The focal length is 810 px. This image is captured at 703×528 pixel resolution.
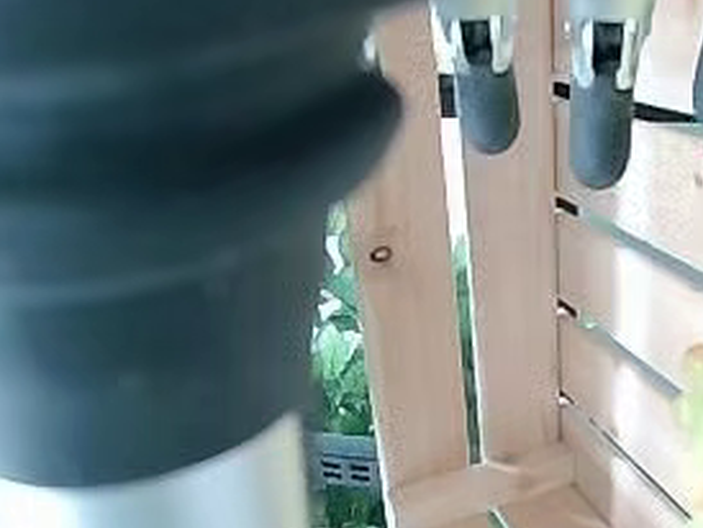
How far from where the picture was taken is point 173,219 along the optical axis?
55 millimetres

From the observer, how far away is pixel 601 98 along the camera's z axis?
17.8 cm

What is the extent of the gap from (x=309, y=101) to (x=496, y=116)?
148 mm

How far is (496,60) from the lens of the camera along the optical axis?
18.2cm

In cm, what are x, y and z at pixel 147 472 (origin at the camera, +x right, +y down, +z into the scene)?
(-1.5, 1.6, 6.5)

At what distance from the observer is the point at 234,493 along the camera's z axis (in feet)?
0.22

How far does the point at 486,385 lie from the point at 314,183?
0.45 metres

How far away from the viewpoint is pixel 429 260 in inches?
17.82

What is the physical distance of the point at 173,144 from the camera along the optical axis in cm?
5.3

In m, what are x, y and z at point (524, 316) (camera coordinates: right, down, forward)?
(0.103, 0.031, 0.473)

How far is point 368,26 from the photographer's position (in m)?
0.06

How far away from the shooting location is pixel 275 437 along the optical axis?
0.07 meters

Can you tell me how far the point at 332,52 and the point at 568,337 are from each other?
43.6 centimetres

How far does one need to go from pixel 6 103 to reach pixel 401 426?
450mm

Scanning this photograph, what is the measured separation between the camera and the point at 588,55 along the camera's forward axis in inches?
6.64

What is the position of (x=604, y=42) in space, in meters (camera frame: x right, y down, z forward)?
(0.052, -0.046, 0.163)
